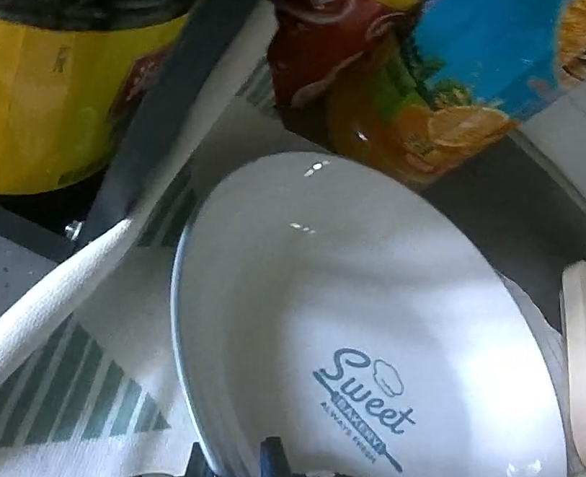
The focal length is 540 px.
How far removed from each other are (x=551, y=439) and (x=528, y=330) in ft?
0.182

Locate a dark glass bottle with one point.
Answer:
(29, 44)

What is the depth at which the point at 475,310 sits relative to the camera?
0.249m

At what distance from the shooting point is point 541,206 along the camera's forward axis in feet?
1.200

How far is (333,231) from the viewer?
23.4cm

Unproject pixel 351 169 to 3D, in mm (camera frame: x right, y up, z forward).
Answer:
(26, 30, 234)

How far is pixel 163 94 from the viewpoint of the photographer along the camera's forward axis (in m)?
0.114

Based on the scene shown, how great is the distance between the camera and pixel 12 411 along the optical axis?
0.492 feet

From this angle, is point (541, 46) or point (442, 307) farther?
point (442, 307)

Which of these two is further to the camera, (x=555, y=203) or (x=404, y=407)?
(x=555, y=203)

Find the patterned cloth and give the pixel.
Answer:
[15, 390]

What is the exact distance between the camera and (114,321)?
0.606 ft

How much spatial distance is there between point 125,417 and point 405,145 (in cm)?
18.7

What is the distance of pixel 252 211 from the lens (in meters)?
0.206

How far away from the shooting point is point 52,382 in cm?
16.3

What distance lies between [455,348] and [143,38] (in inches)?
7.59

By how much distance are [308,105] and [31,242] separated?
0.172 meters

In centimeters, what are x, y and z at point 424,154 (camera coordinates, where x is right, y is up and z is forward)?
(6.8, 4.5, 27.1)

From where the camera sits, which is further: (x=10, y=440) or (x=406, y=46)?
(x=406, y=46)
